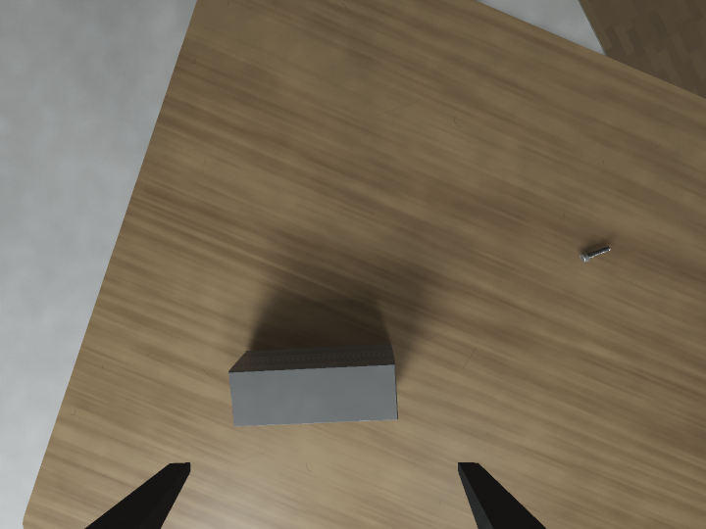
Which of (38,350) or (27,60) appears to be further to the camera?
(38,350)

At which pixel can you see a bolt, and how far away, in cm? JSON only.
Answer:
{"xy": [586, 256], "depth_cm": 24.7}

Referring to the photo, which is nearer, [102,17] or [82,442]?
[102,17]

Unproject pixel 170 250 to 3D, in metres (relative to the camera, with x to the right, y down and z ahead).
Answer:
(-0.117, -0.009, 0.260)

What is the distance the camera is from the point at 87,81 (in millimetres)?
249

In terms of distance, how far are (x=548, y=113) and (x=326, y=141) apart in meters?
0.134

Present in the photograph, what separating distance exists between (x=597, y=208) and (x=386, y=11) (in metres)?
0.173

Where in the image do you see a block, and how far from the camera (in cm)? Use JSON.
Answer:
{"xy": [314, 385], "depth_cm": 22.9}

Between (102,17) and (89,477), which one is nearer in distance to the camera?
(102,17)

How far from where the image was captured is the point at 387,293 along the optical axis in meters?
0.259

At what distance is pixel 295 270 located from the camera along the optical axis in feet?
0.849

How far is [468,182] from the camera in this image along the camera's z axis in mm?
249

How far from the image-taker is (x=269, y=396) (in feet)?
0.757

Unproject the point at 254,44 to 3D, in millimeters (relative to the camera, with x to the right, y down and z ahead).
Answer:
(-59, -131, 243)

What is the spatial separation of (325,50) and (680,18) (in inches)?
38.36

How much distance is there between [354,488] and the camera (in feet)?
0.904

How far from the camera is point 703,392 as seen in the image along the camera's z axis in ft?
0.855

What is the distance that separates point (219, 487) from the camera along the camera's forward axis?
0.913 feet

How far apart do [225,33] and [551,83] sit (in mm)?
196
